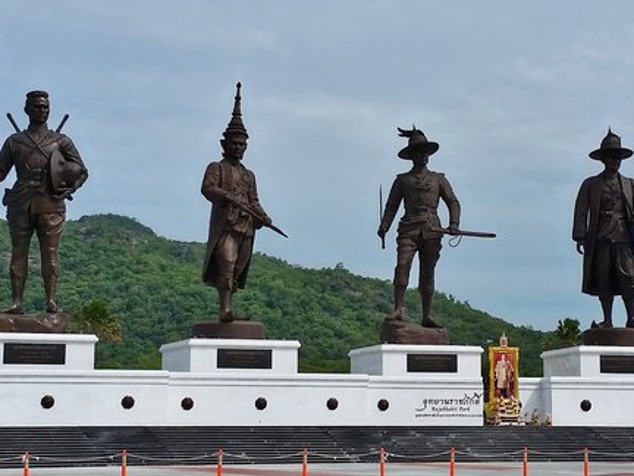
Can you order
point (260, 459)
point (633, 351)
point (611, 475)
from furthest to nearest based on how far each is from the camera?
point (633, 351), point (260, 459), point (611, 475)

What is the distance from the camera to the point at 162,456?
2987 cm

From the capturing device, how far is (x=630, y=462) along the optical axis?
103 feet

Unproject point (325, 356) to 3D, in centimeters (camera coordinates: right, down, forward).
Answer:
(38, 550, 7390)

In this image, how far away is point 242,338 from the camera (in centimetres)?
3487

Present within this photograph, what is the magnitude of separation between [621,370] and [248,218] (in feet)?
31.9

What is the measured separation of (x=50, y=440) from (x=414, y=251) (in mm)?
10379

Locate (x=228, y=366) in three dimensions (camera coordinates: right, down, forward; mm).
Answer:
(-1928, 2789, 34518)

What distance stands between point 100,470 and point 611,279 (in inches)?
616

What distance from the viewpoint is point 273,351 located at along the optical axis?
34.7m

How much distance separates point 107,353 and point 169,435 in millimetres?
45352

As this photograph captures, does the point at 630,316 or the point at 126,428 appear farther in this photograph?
the point at 630,316

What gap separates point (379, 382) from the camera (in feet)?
115

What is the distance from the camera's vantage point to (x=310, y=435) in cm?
3240

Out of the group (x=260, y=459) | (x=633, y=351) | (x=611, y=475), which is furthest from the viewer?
(x=633, y=351)

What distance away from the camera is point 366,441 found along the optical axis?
106 ft

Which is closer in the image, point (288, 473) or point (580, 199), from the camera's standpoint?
point (288, 473)

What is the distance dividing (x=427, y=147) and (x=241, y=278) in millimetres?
5274

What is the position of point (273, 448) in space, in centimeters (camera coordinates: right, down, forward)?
(-86, 419, 3164)

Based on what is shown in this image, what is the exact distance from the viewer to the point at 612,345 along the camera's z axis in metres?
37.5

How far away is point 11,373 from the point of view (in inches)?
1260

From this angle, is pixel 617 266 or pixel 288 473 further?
pixel 617 266

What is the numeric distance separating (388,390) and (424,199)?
453 cm
